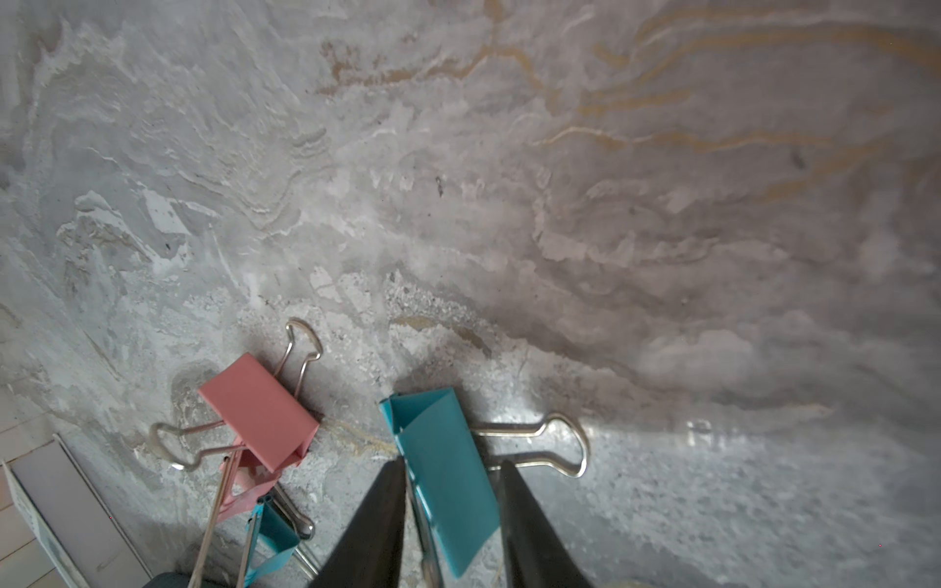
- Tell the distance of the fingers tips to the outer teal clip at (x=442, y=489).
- 1.3 cm
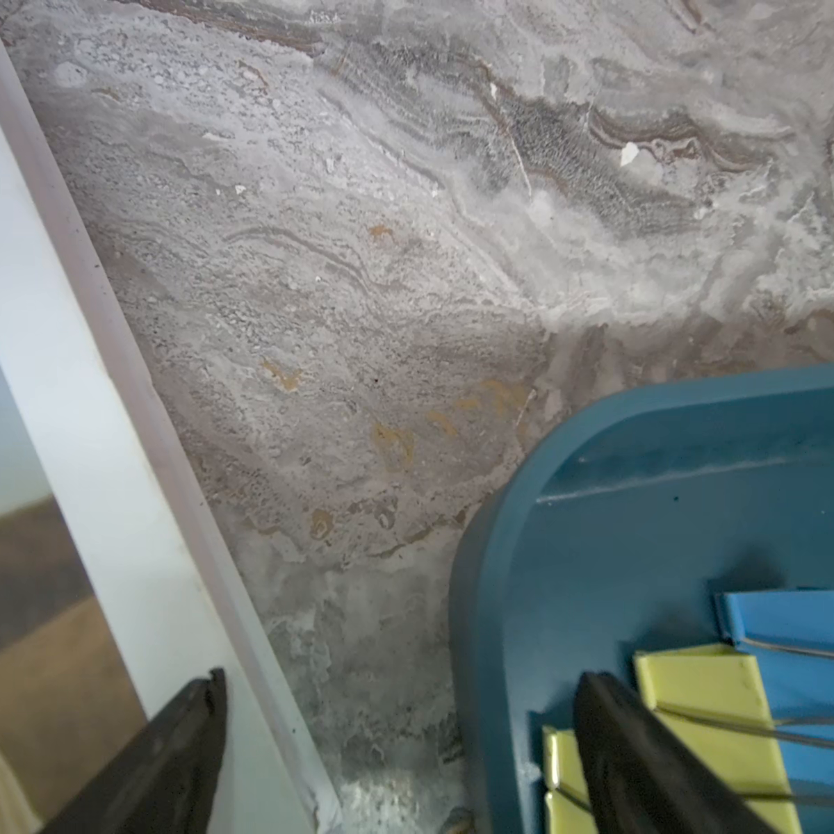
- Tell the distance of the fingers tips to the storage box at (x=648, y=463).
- 11.1 cm
